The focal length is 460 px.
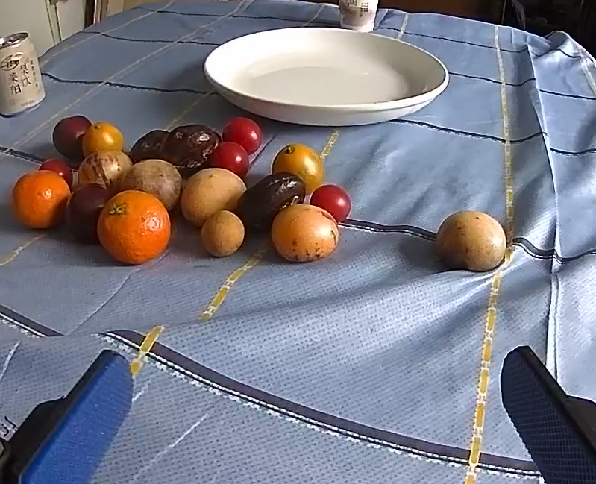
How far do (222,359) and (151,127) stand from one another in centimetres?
28.6

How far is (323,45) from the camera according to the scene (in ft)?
1.795

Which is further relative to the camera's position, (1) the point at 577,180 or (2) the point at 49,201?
(1) the point at 577,180

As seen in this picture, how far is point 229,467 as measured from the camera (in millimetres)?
170

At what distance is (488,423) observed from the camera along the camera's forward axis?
188 mm

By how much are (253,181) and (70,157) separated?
172mm

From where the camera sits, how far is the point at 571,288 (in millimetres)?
249

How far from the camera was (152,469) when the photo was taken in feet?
0.545

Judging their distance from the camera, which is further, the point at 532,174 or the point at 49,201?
the point at 532,174

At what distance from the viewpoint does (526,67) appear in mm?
550

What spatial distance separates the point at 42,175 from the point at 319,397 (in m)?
0.247

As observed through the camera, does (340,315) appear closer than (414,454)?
No

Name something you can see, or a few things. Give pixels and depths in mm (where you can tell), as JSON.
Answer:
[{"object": "empty white plate", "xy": [414, 92]}, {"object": "white drink can", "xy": [15, 74], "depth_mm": 438}, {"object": "paper cup", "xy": [358, 1], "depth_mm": 626}]

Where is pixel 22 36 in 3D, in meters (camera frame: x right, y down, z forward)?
(-0.330, -0.237, 0.434)

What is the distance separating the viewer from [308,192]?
0.321 m

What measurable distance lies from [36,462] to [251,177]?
0.988 feet

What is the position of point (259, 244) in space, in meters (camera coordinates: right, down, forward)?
(-0.024, 0.002, 0.290)

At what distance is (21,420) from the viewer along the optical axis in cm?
17.5
